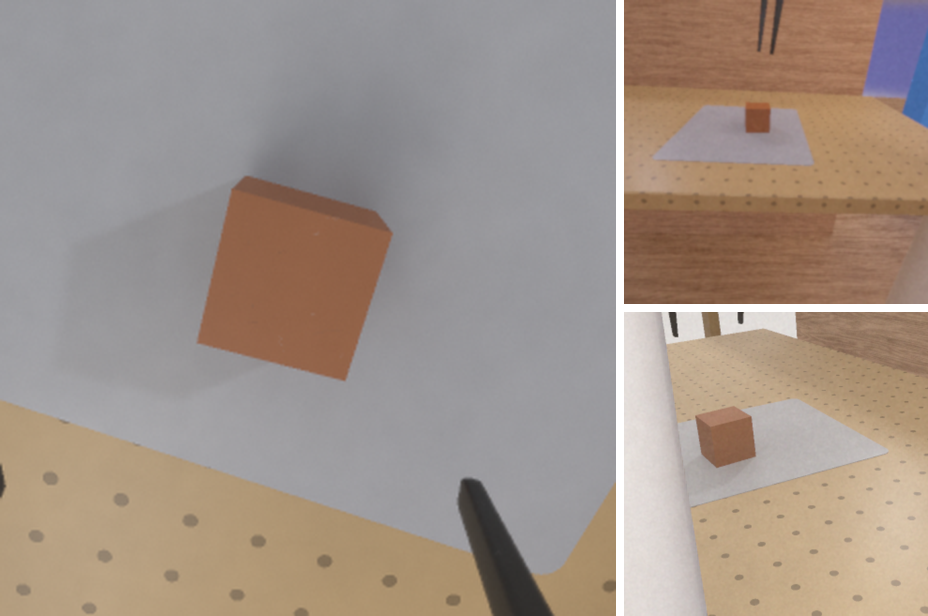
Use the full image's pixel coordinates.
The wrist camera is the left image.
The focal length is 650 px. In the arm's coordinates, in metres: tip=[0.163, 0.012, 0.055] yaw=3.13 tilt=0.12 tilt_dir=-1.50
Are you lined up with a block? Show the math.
Block: pixel (293, 277)
Going straight down, the gripper lands at: (265, 318)
Error right in the image: about 0.009 m
Error up in the image: about 0.014 m
Image right, in the arm's axes = (cos(yaw), sin(yaw)) = (cos(3.13), sin(3.13)) = (-1.000, 0.012)
Image up, in the arm's axes = (-sin(yaw), cos(yaw)) = (-0.012, -1.000)
Move = error right * image right + error up * image up = 0.009 * (-1.000, 0.012) + 0.014 * (-0.012, -1.000) = (-0.009, -0.014) m
Goal = tip + move = (0.163, 0.012) + (-0.009, -0.014) = (0.154, -0.002) m
Distance to move = sqrt((-0.009)^2 + (-0.014)^2) = 0.017 m
Lined up (within 0.02 m)? 0.017 < 0.02, so yes
